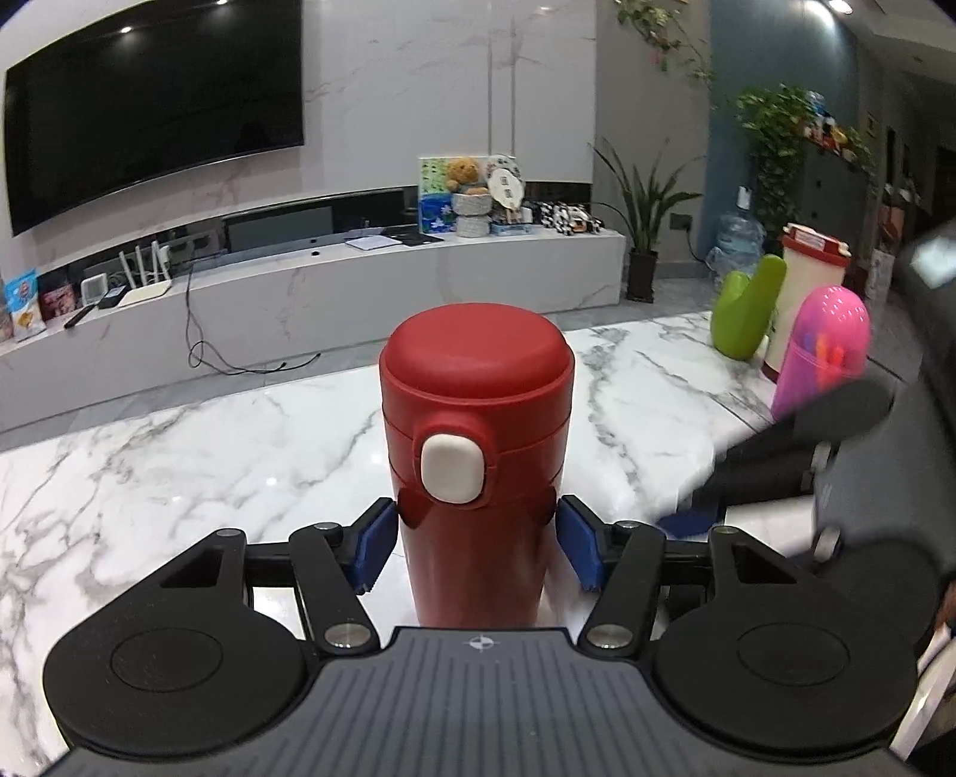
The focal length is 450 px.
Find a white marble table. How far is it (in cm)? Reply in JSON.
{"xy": [178, 479], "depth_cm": 31.9}
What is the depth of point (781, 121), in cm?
164.5
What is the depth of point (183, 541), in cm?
26.4
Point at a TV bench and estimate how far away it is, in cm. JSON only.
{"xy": [334, 281], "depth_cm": 132.3}
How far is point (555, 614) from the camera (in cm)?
23.2
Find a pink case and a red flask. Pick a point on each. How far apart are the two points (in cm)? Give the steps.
Pink case: pixel (827, 352), depth ≈ 32.0 cm
Red flask: pixel (474, 454), depth ≈ 10.5 cm
Difference across the image ≈ 32.9 cm
Depth difference = 32.0 - 10.5 = 21.5 cm
Distance = √(difference across the image² + depth difference²) = √(32.9² + 21.5²) = 39.3 cm
